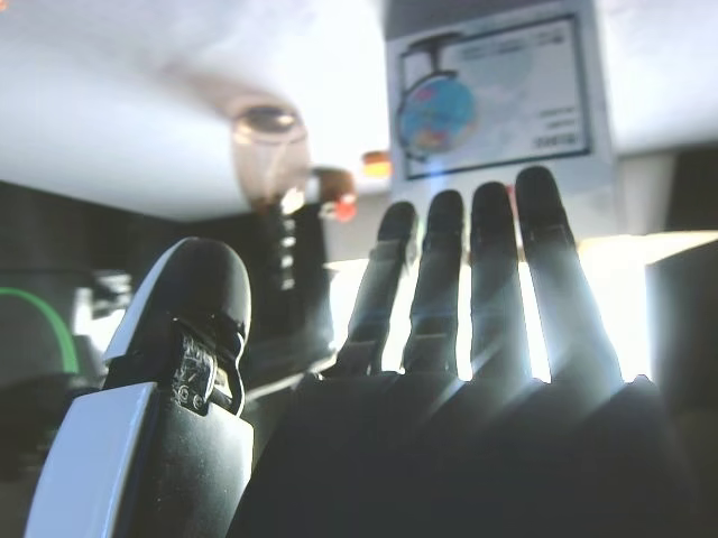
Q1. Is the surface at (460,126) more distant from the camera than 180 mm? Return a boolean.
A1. True

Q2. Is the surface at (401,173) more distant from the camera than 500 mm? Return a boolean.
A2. False

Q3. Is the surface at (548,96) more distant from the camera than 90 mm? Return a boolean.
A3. True

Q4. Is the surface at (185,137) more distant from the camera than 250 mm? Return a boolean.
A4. True

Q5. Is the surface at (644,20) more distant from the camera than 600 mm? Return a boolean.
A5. False

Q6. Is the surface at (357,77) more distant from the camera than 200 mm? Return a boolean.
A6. True

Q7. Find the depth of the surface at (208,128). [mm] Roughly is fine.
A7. Approx. 411 mm

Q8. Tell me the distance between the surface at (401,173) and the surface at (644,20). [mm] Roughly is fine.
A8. Approx. 205 mm

